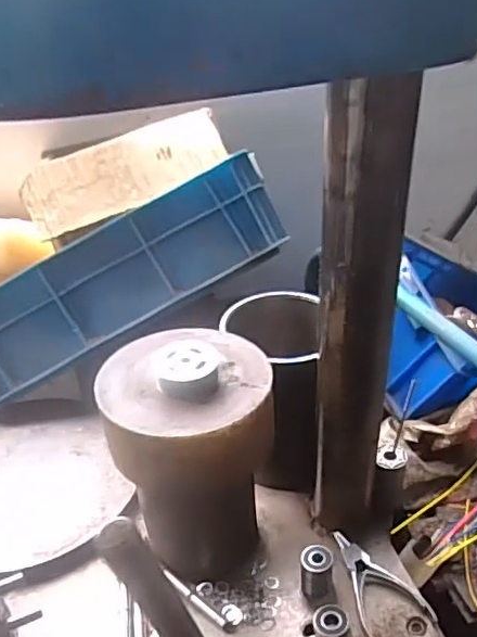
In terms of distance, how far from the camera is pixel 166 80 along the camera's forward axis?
344mm

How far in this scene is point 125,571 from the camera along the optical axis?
0.996ft

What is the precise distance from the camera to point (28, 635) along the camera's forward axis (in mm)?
593

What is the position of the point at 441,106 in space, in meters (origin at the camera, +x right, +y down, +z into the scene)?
(0.355, -0.358, 1.149)

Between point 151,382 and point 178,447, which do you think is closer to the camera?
point 178,447

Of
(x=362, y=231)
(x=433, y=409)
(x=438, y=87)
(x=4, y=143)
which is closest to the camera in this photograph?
(x=362, y=231)

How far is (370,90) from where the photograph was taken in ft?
1.40

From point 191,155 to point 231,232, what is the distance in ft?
0.38

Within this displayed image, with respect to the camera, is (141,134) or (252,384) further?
(141,134)

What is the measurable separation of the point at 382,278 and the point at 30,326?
1.505ft

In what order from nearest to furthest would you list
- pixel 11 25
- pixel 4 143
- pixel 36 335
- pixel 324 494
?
1. pixel 11 25
2. pixel 324 494
3. pixel 36 335
4. pixel 4 143

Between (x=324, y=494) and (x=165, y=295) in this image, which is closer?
(x=324, y=494)

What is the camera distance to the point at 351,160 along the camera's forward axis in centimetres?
45.5

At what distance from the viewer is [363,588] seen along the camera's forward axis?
23.42 inches

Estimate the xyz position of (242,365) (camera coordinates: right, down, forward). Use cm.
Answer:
(0.4, 4.3, 56.3)

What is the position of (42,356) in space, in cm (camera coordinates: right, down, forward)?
(-23.2, 5.1, 80.4)

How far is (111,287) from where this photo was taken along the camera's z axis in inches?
31.56

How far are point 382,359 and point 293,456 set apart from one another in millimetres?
216

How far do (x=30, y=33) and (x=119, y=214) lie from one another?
0.49 metres

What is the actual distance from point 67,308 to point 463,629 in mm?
608

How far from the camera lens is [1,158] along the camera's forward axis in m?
0.99

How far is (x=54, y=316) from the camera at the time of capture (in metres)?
0.80

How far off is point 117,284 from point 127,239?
54mm
